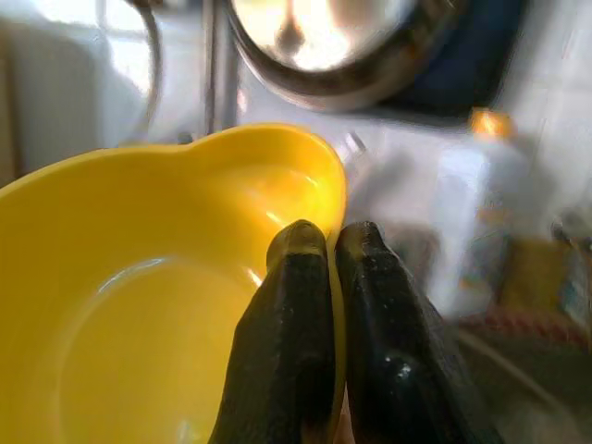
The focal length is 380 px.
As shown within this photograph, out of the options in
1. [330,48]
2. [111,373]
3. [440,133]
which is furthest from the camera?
[440,133]

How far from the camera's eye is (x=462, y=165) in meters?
0.40

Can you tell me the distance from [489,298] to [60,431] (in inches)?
17.40

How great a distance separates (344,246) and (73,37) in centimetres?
58.7

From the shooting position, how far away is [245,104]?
495 millimetres

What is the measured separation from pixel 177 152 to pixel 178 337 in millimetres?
63

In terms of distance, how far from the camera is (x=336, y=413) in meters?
0.07

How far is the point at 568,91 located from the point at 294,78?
32.1 centimetres

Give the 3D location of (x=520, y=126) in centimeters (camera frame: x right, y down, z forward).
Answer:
(27.3, -11.0, 45.3)

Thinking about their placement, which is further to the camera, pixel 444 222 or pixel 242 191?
pixel 444 222

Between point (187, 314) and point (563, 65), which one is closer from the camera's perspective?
point (187, 314)

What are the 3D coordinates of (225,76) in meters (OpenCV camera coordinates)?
(-0.091, -0.182, 0.487)

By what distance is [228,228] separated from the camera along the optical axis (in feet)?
0.47

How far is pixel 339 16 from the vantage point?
0.38 metres

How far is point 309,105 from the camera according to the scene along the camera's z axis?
461mm

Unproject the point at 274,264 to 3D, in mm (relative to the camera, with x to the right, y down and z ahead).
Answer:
(-4, 10, 77)

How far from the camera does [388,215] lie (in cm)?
49.8

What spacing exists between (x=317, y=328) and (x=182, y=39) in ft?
1.70

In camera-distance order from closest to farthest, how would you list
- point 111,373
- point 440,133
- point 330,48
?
point 111,373 < point 330,48 < point 440,133

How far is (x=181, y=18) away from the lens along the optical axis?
48.4 centimetres

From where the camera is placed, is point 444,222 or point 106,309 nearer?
point 106,309

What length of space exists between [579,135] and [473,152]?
167mm

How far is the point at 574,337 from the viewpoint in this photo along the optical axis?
0.43 m
